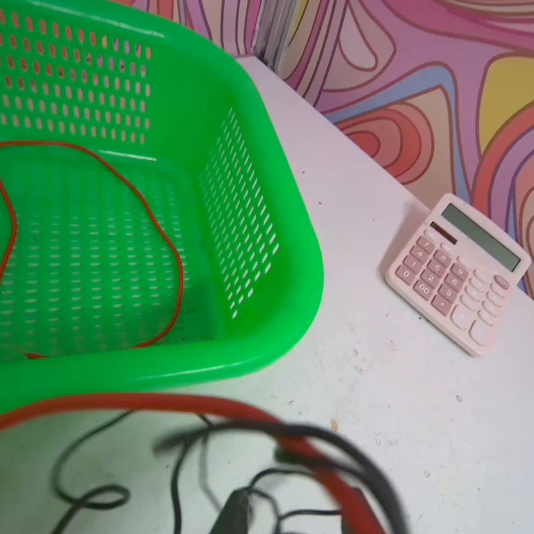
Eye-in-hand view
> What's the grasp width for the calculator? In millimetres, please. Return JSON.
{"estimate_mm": 119}
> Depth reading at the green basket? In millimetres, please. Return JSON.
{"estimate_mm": 257}
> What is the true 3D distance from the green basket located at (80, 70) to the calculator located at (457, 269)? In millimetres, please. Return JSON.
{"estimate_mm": 362}
